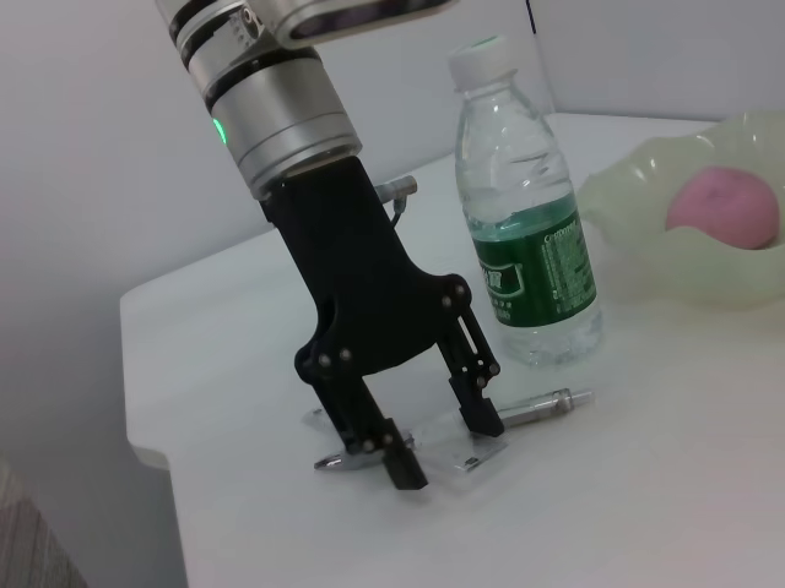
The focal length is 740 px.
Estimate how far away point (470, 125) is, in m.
0.383
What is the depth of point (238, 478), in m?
0.423
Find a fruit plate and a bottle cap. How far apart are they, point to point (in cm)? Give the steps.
Fruit plate: pixel (626, 199), depth ≈ 51.7 cm
Bottle cap: pixel (478, 64), depth ≈ 36.3 cm
Gap in the image plane ≈ 12.7 cm
Depth gap = 51.7 − 36.3 = 15.4 cm
Distance = √(gap in the image plane² + depth gap²) = √(12.7² + 15.4²) = 20.0 cm
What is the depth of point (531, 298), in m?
0.401
